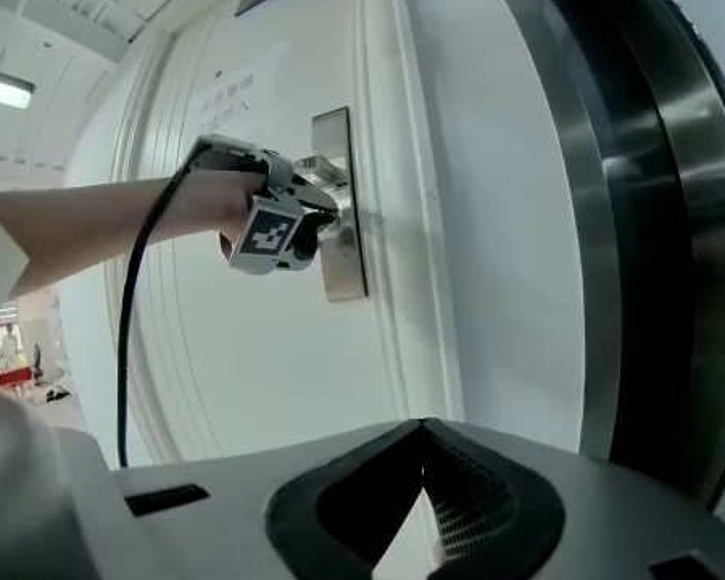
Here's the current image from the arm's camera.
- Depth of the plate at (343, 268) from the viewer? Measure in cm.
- 38.4 centimeters
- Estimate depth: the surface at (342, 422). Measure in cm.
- 40.3 centimeters
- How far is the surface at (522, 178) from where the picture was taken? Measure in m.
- 0.258 meters
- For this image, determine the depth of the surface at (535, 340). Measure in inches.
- 10.2 inches
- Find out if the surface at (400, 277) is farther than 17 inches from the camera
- no
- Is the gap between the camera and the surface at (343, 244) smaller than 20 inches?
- yes
